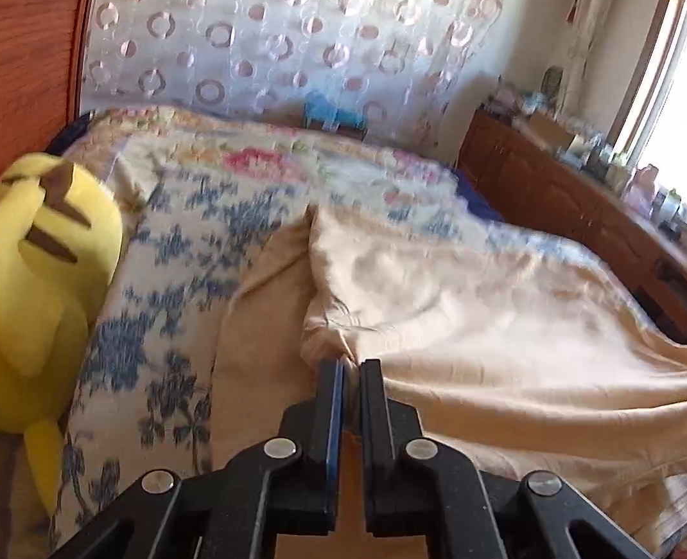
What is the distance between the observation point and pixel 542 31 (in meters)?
1.929

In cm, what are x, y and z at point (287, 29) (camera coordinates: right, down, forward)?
(-29.1, -126.4, 172.2)

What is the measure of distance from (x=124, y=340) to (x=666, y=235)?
1885mm

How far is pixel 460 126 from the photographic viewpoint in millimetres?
2263

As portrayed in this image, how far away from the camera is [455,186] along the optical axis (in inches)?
59.54

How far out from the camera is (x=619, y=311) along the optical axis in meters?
0.416

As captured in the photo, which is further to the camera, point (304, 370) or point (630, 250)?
point (630, 250)

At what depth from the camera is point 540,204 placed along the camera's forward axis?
68.76 inches

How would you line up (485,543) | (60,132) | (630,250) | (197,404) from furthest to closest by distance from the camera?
(630,250)
(60,132)
(197,404)
(485,543)

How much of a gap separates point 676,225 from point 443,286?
5.626ft

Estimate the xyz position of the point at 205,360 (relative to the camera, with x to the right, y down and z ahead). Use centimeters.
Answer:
(-8.7, 5.1, 23.6)

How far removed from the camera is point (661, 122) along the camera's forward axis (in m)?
1.471

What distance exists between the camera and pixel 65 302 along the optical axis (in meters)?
0.356

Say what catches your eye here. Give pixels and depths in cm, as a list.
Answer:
- blue-and-white floral cover (168, 280): 27.9 cm
- beige garment (490, 330): 32.1 cm
- yellow plush toy (15, 311): 27.9 cm

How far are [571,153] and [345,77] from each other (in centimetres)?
124.7

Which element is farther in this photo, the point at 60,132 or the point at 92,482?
the point at 60,132

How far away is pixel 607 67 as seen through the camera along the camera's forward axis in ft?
5.441

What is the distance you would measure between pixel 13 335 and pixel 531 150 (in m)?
2.124
